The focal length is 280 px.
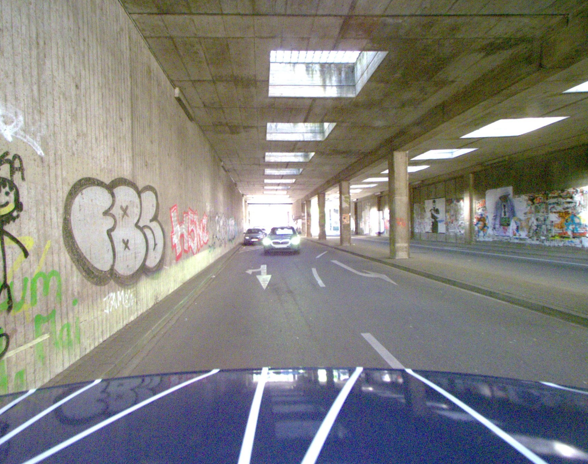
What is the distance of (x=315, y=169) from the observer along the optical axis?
1654 centimetres

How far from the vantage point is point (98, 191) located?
337cm

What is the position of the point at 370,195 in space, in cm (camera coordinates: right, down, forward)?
(899, -443, 3524)

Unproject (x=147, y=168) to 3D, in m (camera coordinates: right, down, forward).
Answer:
(-2.77, -1.18, 4.91)

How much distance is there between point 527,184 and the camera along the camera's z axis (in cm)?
1530

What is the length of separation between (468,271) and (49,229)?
416 inches

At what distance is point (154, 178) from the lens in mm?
5232

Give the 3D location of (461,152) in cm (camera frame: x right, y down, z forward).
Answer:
(837, -404, 1513)

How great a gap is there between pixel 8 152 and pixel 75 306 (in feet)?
5.60

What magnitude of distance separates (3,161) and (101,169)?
144 cm

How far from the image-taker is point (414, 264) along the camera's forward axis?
10.5 m

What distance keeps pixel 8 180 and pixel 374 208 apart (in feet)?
114

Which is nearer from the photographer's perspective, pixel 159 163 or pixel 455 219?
pixel 159 163

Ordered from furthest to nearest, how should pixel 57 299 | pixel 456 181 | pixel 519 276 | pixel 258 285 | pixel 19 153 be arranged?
pixel 456 181, pixel 519 276, pixel 258 285, pixel 57 299, pixel 19 153

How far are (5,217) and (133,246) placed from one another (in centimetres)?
226

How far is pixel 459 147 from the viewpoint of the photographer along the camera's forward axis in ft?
42.5

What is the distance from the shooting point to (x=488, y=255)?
565 inches

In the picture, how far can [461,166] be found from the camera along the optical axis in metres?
17.9

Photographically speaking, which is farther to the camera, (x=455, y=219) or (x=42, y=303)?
(x=455, y=219)

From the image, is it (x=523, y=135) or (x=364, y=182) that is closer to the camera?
(x=523, y=135)

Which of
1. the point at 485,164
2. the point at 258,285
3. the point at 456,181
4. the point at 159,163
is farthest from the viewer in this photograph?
the point at 456,181

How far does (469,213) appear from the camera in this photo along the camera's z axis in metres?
19.0

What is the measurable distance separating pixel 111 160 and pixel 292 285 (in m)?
5.39
